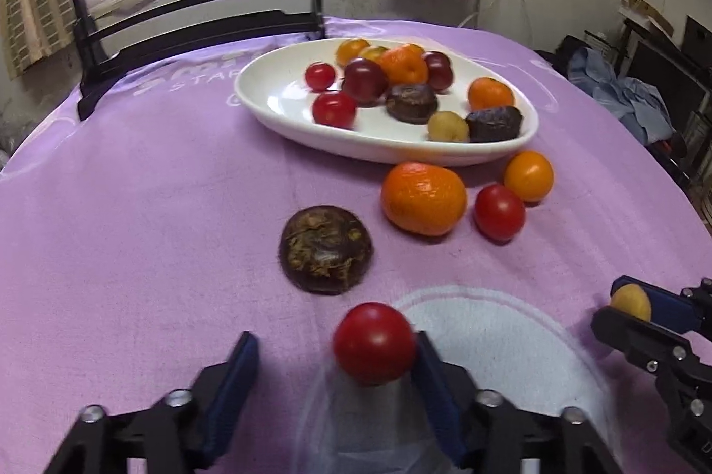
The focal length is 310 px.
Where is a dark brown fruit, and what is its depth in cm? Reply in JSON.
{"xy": [325, 246], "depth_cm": 13.0}
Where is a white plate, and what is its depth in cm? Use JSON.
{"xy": [271, 87], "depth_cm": 24.3}
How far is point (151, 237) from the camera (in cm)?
15.8
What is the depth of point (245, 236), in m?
0.16
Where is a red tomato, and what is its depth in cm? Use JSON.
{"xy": [375, 340], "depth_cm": 9.9}
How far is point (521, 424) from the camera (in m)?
0.06
